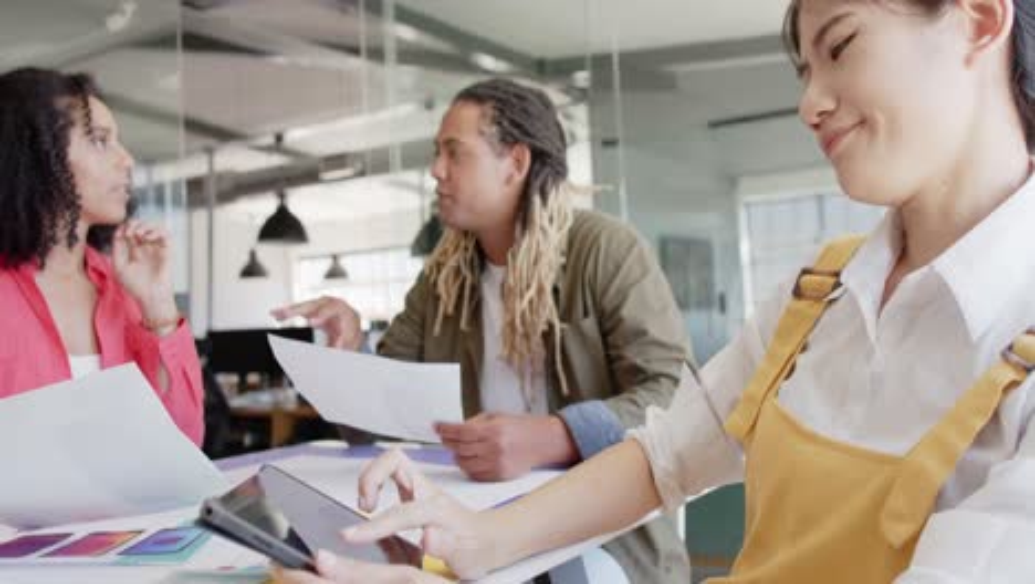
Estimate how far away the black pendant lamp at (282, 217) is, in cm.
516.0
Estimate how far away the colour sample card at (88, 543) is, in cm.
98.1
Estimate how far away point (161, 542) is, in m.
0.968
